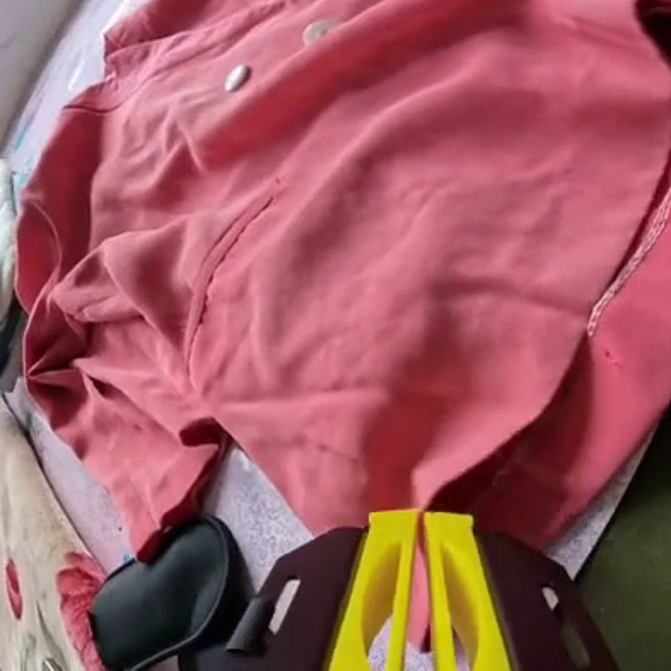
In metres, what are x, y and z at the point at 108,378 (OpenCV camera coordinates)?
(-0.187, 0.024, 0.383)

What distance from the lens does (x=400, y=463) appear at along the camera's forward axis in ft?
0.627

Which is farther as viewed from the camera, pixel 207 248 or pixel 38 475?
pixel 38 475

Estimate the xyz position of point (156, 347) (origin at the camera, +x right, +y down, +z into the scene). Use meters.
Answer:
(-0.136, 0.003, 0.364)

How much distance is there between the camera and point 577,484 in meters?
0.155

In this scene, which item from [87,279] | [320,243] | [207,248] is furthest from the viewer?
[87,279]

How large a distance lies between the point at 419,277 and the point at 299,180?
0.415 feet

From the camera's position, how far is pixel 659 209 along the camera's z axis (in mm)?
162

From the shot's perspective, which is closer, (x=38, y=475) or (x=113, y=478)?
(x=113, y=478)

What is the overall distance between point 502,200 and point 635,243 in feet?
0.181

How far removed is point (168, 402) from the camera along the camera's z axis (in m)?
0.316

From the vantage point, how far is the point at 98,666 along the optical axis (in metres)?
0.290

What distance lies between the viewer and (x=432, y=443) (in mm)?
186

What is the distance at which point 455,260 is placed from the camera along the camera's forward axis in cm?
19.4

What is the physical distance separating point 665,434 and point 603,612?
0.238ft

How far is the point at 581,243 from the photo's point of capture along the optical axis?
0.558 feet

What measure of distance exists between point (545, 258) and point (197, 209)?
0.284 m

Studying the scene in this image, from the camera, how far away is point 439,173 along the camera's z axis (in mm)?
217

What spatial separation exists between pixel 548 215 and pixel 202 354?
0.205 metres

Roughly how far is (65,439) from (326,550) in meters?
0.439

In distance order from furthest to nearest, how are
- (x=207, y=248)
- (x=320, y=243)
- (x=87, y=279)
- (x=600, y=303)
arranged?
(x=87, y=279) > (x=207, y=248) > (x=320, y=243) > (x=600, y=303)

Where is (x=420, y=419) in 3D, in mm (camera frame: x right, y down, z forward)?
(34, 33, 190)

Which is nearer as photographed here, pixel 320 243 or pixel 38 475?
pixel 320 243
